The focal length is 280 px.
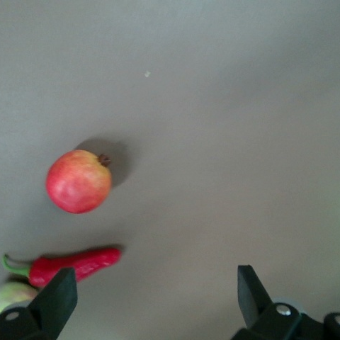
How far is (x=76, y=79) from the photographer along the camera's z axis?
13.41 inches

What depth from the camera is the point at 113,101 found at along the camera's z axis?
356mm

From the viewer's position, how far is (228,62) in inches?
14.00

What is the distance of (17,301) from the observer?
1.220ft

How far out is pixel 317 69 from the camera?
1.226 ft

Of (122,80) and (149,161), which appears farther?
(149,161)

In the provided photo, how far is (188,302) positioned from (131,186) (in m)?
0.26

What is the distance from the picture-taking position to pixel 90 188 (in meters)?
0.33

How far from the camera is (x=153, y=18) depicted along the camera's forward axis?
32.7cm

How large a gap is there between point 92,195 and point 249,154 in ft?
0.76

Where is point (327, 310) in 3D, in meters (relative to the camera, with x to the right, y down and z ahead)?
(0.331, 0.295, 0.562)

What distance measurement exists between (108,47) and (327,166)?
0.37 m

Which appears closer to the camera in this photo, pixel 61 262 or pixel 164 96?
pixel 164 96

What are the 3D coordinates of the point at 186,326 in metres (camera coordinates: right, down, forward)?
(0.032, 0.302, 0.523)

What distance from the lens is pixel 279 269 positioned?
19.70 inches

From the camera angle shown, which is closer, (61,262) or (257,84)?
(257,84)

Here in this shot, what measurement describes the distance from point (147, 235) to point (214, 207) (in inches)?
4.54
